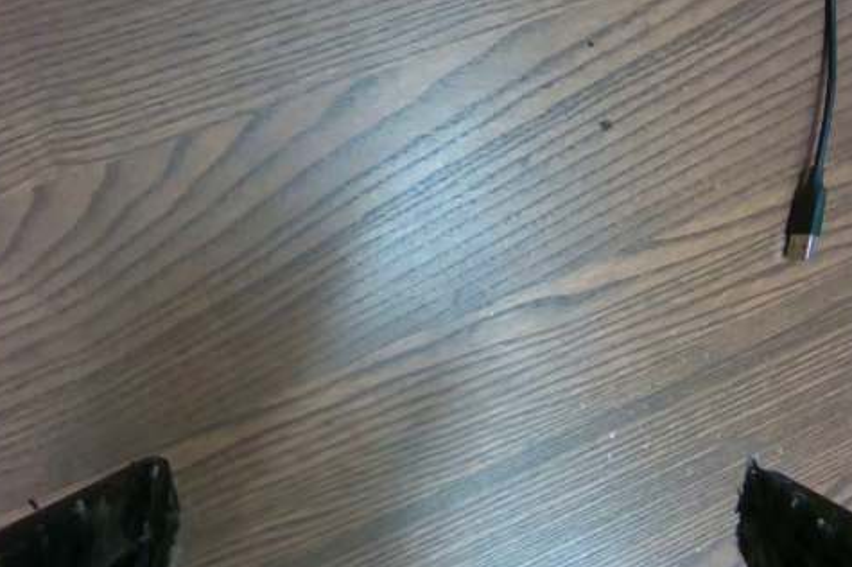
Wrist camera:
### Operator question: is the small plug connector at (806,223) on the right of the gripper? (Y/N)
Y

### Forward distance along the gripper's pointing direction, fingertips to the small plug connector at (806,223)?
0.222 meters from the fingertips.

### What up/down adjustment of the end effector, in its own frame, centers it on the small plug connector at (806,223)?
Go 0.032 meters down.

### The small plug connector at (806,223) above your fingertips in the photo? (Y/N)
Y.

